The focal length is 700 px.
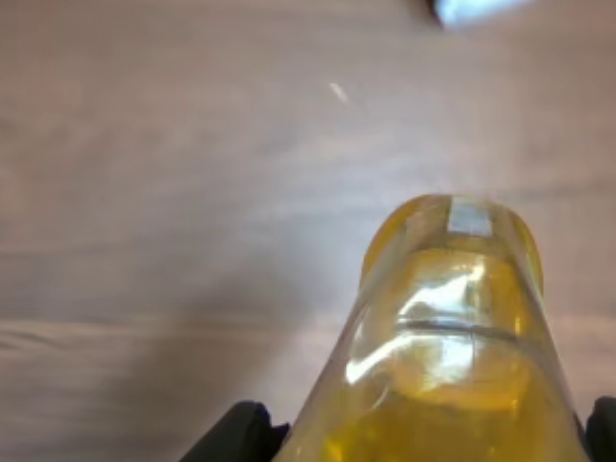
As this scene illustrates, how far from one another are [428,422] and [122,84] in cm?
43.0

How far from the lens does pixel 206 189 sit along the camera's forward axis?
0.469 metres

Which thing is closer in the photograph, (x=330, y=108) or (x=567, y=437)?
(x=567, y=437)

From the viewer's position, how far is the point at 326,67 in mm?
485

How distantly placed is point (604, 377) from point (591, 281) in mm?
70

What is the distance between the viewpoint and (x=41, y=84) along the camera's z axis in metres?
0.467

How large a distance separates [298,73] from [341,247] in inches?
4.86

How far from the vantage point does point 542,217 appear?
19.21 inches

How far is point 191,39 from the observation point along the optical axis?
478mm

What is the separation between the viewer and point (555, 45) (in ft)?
1.648

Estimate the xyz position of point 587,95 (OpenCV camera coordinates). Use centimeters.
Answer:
(21.2, -10.3, 50.0)

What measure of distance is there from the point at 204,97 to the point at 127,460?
23.4 cm

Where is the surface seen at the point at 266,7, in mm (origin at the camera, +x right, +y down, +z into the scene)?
(-28, -156, 485)

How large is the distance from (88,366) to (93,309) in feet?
0.115

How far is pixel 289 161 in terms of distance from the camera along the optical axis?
18.75 inches

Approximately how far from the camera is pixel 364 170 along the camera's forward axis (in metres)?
0.480

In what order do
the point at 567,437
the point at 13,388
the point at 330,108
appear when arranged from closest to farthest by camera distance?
the point at 567,437
the point at 13,388
the point at 330,108

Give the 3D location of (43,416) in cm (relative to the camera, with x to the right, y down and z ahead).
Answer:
(-15.6, 11.0, 44.8)

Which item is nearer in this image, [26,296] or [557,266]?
[26,296]

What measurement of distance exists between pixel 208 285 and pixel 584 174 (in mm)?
281

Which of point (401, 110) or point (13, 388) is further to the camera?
point (401, 110)

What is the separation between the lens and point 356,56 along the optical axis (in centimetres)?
48.7

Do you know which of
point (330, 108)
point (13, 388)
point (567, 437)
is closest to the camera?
point (567, 437)
